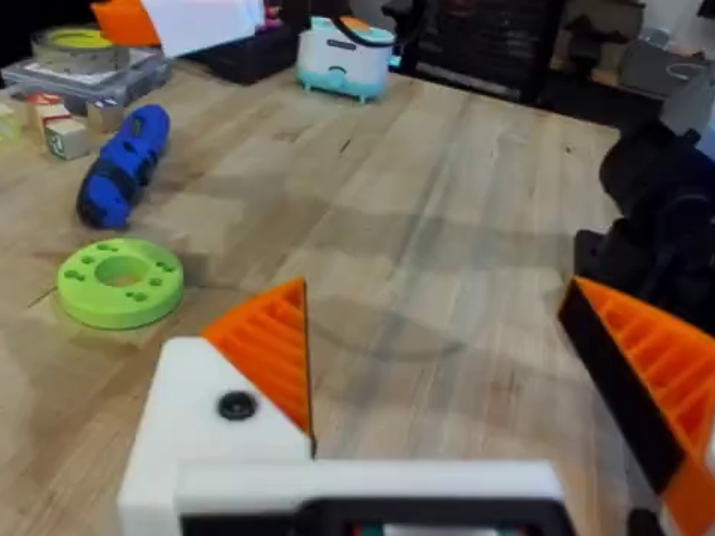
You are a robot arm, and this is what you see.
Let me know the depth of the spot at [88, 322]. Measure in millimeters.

361mm

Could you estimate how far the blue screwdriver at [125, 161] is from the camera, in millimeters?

480mm

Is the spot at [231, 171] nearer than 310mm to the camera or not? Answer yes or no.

no

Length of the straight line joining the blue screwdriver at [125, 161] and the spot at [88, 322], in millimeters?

182mm

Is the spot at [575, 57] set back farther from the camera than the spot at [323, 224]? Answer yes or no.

yes

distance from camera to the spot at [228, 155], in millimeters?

605mm

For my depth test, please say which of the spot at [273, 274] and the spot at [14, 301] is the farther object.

the spot at [273, 274]

